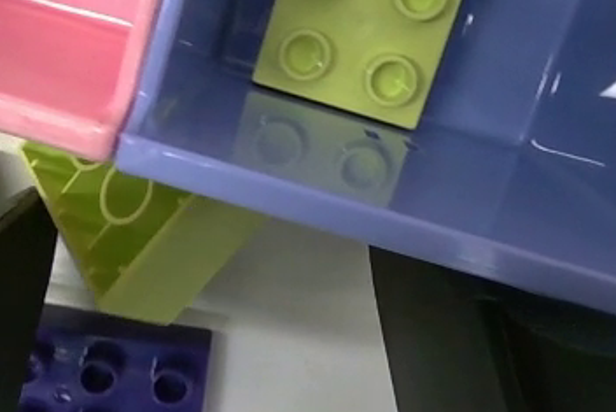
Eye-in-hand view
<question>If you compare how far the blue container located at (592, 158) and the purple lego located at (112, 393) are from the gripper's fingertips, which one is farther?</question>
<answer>the blue container</answer>
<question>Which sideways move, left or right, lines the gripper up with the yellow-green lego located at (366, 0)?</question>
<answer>right</answer>
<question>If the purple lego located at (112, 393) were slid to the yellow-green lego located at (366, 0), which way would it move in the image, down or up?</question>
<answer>up</answer>
